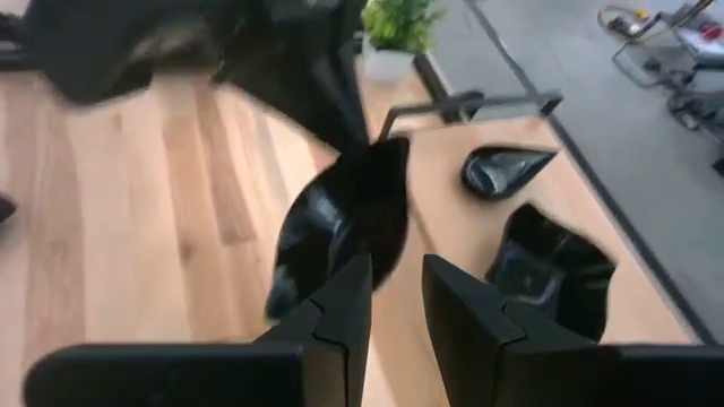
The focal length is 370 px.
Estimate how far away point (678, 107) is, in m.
2.37
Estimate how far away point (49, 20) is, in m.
0.11
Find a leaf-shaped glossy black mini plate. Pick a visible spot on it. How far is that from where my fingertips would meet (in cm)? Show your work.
Where the fingertips would meet: at (398, 269), depth ≈ 10.9 cm
Leaf-shaped glossy black mini plate: at (501, 167), depth ≈ 32.5 cm
Forward = object depth − fingertip depth = 32.5 − 10.9 = 21.6 cm
Right of the fingertips ≈ 11.2 cm
Down from the fingertips ≈ -5.2 cm
Straight-line distance = √(forward² + right² + down²) = √(21.6² + 11.2² + (-5.2)²) = 24.9 cm
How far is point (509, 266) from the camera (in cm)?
28.0
